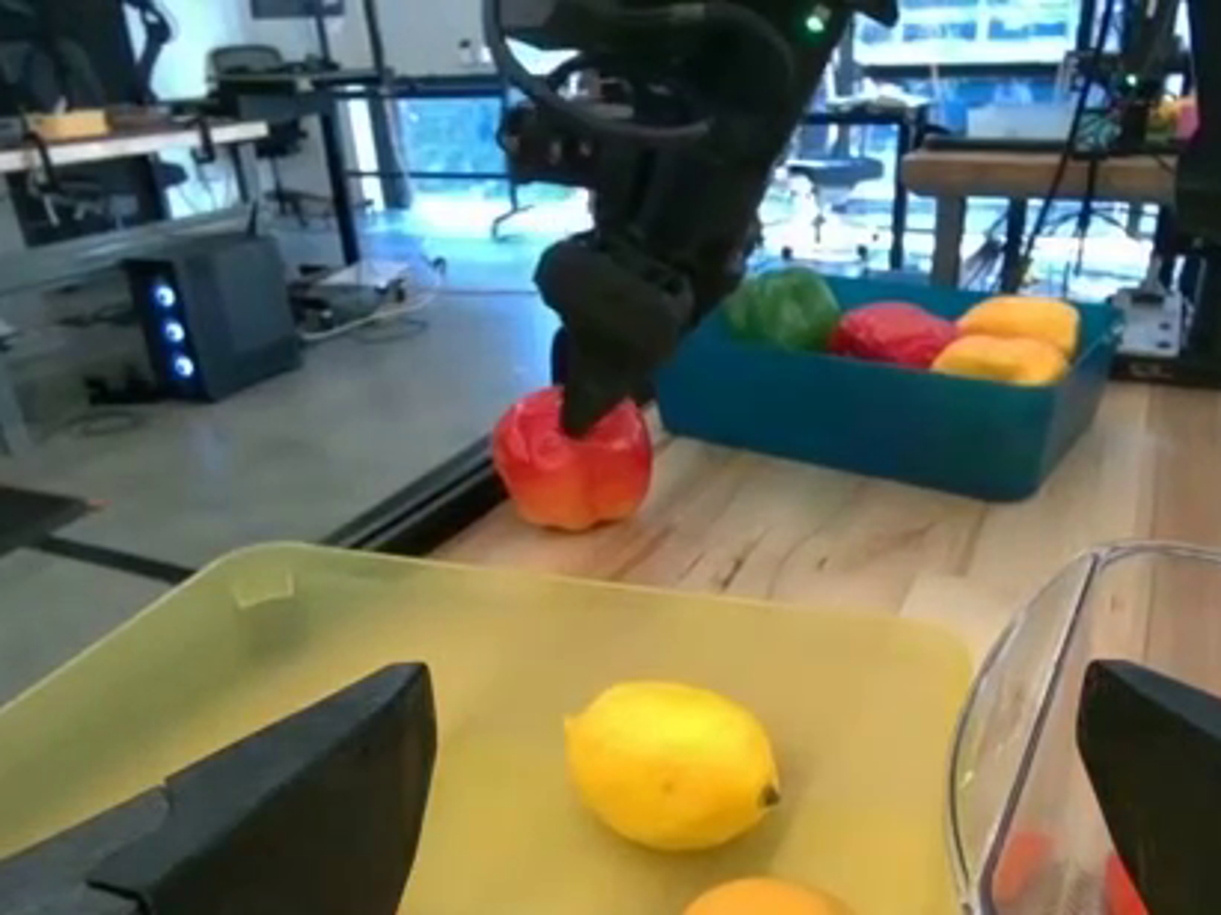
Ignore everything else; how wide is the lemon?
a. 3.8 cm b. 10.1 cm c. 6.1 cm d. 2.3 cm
c
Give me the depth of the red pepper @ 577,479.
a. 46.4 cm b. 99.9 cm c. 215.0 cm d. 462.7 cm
a
